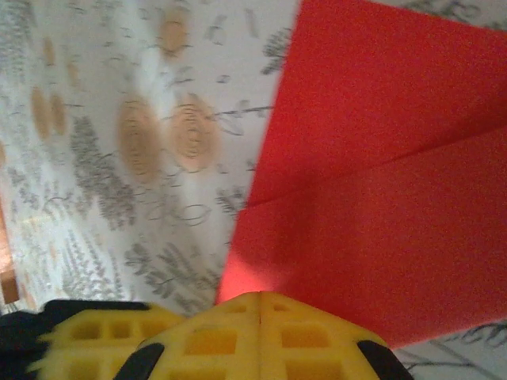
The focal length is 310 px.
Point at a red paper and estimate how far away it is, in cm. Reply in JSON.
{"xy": [393, 247], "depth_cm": 7.0}
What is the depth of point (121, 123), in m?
0.15
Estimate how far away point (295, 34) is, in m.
0.08
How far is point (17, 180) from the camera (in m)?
0.33
